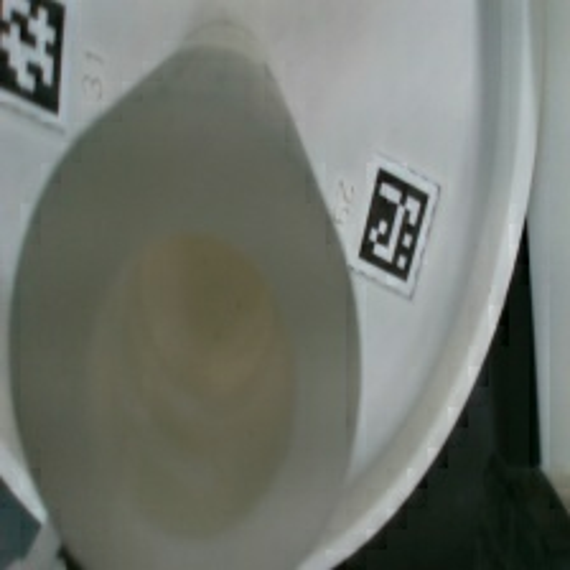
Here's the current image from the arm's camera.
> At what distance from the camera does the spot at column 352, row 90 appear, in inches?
about 5.4in
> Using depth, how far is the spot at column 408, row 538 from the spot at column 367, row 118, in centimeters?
about 10.8cm
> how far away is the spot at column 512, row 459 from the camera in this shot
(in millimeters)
about 178mm
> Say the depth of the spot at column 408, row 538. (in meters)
about 0.180m
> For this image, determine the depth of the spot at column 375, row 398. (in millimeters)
about 161mm
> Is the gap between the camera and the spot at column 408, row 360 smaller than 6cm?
no
